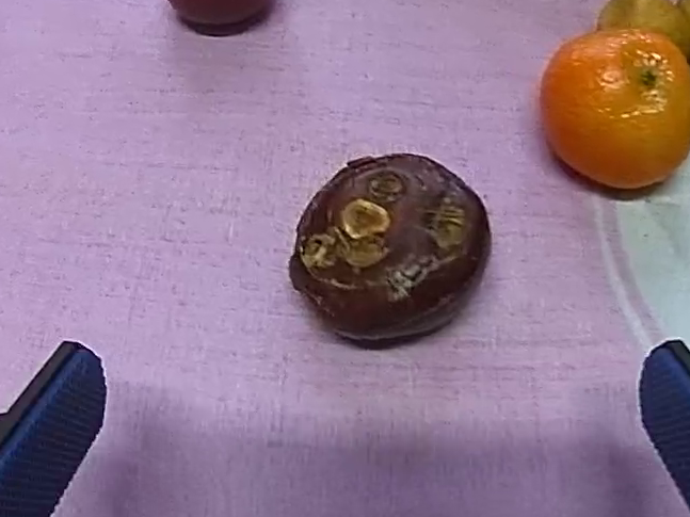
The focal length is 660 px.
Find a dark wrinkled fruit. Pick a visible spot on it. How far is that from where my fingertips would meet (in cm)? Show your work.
Where the fingertips would meet: at (369, 339), depth ≈ 13.1 cm
Dark wrinkled fruit: at (391, 247), depth ≈ 13.0 cm
Ahead = object depth − fingertip depth = 13.0 − 13.1 = -0.1 cm
Right of the fingertips ≈ 0.5 cm
Down from the fingertips ≈ -1.9 cm
Distance = √(ahead² + right² + down²) = √((-0.1)² + 0.5² + (-1.9)²) = 2.0 cm
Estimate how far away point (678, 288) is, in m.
0.146
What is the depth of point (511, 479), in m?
0.121
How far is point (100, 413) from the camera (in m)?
0.108
